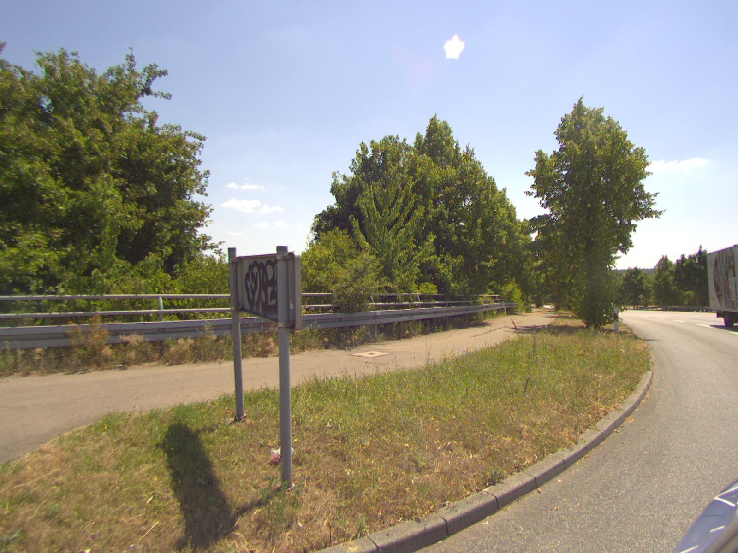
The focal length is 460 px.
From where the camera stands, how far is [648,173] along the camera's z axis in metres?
16.8

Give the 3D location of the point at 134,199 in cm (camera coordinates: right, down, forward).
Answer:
(-518, -165, 1002)

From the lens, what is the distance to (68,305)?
292 inches

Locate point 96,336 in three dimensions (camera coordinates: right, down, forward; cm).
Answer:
(-404, 86, 672)

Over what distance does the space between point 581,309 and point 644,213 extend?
397 cm

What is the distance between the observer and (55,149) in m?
9.26

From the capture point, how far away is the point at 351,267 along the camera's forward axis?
10.8m

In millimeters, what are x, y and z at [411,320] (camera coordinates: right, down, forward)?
(1270, 1258, 13707)

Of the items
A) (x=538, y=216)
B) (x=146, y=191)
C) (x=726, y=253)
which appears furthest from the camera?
(x=726, y=253)

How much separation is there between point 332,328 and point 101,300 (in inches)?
182

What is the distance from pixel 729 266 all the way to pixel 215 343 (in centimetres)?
2150

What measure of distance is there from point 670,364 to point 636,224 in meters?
9.41

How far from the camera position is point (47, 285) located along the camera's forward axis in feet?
25.2

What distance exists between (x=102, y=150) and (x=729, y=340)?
17103 millimetres

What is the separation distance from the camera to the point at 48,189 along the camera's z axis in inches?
325

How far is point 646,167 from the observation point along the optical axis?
15.9 meters

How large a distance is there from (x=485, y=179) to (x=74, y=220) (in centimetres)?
1477

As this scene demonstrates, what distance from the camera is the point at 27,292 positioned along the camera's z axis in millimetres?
7857

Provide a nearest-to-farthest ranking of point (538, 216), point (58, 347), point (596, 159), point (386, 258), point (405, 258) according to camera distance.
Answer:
point (58, 347) → point (386, 258) → point (405, 258) → point (596, 159) → point (538, 216)

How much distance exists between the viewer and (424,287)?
14294mm

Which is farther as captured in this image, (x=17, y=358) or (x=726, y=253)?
(x=726, y=253)

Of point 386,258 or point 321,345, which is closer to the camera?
point 321,345

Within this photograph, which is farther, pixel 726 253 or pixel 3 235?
pixel 726 253
